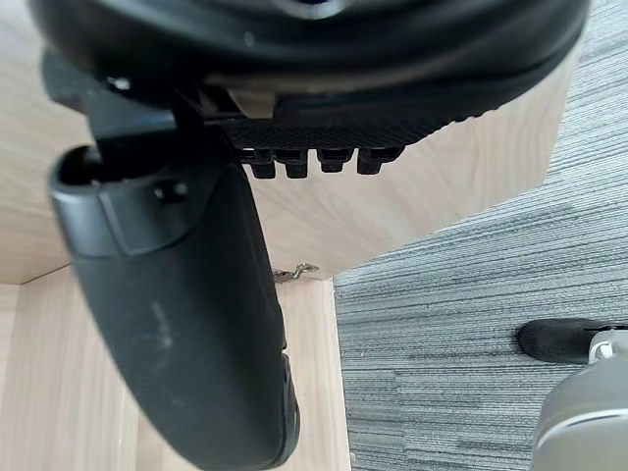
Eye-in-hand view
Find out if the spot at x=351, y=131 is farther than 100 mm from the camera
No

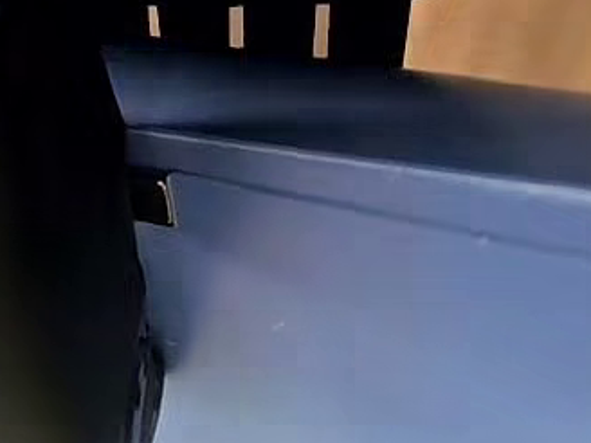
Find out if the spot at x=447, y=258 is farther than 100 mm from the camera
No

